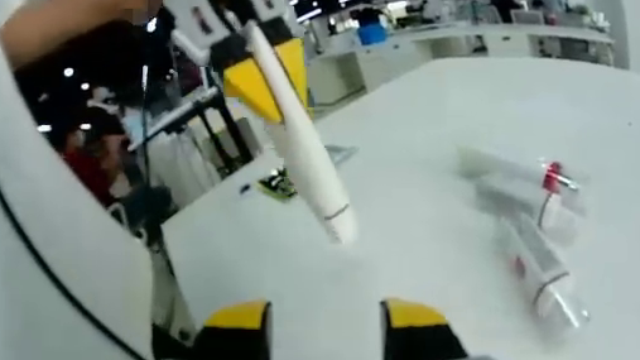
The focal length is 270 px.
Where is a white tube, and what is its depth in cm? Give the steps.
Pixel: (309, 161)
Edge pixels: (276, 144), (313, 125)
Size in pixels = sqrt((313 - 276)^2 + (144 - 125)^2) = 42 px
True size ≈ 2.9 cm
Depth = focal length * true size / size in pixels = 270 * 2.9 / 42 = 18.6 cm
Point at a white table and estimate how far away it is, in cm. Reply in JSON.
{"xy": [426, 264], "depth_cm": 20.6}
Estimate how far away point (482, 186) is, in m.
0.227
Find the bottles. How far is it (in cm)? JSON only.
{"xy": [533, 226], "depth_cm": 15.5}
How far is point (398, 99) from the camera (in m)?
0.621
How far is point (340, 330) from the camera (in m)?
0.182
